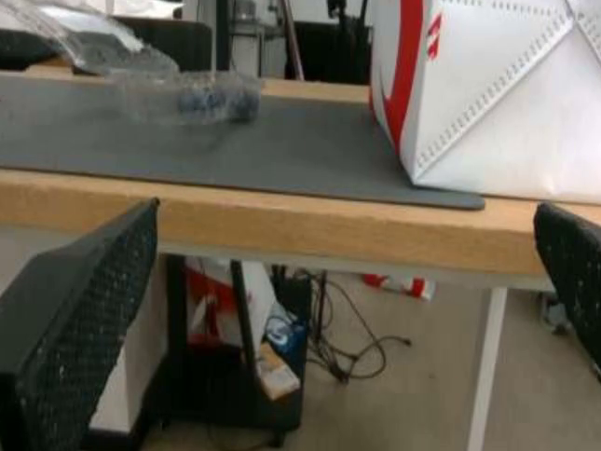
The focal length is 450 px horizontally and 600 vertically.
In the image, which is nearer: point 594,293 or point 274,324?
point 594,293

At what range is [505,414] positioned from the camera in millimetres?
1491

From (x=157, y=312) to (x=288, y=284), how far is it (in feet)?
1.88

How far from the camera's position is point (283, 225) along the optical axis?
0.917 ft

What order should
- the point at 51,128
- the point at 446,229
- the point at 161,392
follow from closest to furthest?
the point at 446,229, the point at 51,128, the point at 161,392

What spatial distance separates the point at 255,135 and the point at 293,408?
1006 millimetres

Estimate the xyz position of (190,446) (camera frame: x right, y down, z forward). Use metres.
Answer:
(-0.303, 0.456, 1.264)

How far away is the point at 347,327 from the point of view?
1801 mm

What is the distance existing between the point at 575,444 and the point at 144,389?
1.31m

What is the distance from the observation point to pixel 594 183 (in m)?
0.31

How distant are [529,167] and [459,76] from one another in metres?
0.07

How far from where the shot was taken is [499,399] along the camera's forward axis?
1.54 meters

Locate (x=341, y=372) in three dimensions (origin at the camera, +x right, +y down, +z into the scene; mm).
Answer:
(139, 380, 1576)

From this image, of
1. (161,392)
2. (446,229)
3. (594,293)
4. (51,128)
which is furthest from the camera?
(161,392)

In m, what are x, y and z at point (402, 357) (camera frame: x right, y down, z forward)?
(0.373, 0.366, 1.682)

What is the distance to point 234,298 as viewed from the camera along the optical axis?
1.34 meters

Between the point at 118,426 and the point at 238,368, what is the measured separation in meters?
0.36

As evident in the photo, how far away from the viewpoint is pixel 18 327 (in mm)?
74

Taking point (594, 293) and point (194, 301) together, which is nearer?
point (594, 293)

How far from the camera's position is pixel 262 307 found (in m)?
1.50

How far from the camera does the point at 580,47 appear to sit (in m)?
0.29

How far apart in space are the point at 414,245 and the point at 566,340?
1.90 metres

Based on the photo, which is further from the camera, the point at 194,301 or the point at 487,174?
the point at 194,301
